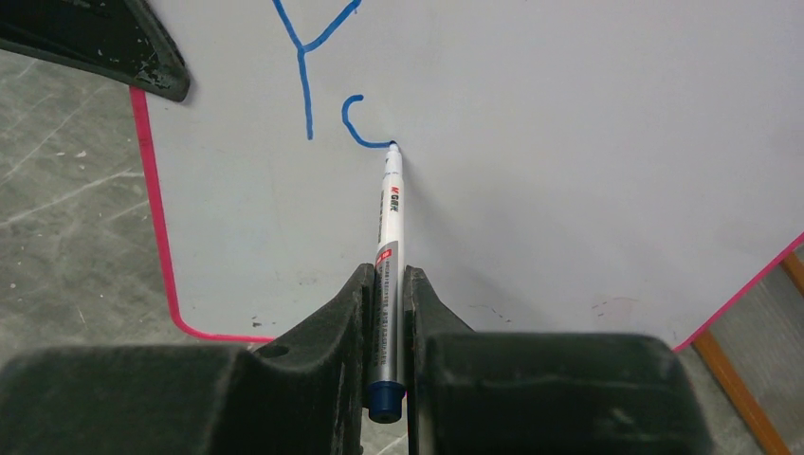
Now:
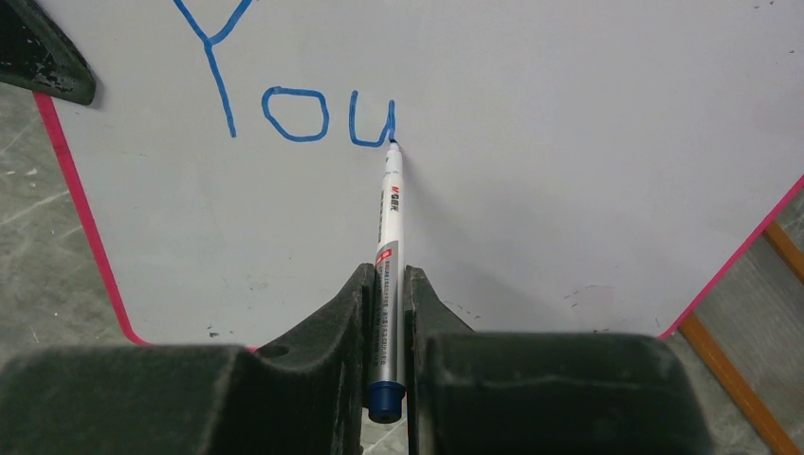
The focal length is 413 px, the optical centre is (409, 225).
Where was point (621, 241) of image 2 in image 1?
[654, 257]
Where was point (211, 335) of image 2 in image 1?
[255, 325]
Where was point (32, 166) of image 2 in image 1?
[82, 148]
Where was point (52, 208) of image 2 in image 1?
[100, 191]
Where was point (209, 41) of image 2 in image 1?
[302, 48]
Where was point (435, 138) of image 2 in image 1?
[498, 151]
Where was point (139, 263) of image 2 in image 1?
[199, 252]
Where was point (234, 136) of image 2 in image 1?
[310, 138]
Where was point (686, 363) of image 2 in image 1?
[696, 375]
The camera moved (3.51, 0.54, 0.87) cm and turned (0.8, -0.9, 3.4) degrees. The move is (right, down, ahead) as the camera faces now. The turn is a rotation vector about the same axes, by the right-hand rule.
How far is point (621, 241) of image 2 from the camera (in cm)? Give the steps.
Match in image 1: (654, 257)
Lens distortion: small
Corrected for the turn = (654, 257) rotated by (-0.8, 0.9, -3.4) degrees = (665, 248)
Parallax in x = 665 − 621 = 44 px
Pixels from centre = 665 − 409 = 256 px
Depth = (focal length × move right − pixels from centre × move ahead) ÷ parallax = (413 × 3.51 − 256 × 0.87) ÷ 44 = (1449.63 − 222.72) ÷ 44 = 1226.91 ÷ 44 = 27.9 cm
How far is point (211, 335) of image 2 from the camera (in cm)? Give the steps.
Match in image 1: (255, 325)
Lens distortion: small
Corrected for the turn = (255, 325) rotated by (-0.8, 0.9, -3.4) degrees = (268, 339)
Parallax in x = 268 − 211 = 57 px
Pixels from centre = 268 − 409 = -141 px
Depth = (focal length × move right − pixels from centre × move ahead) ÷ parallax = (413 × 3.51 − (-141) × 0.87) ÷ 57 = (1449.63 − (-122.67)) ÷ 57 = 1572.3 ÷ 57 = 27.6 cm
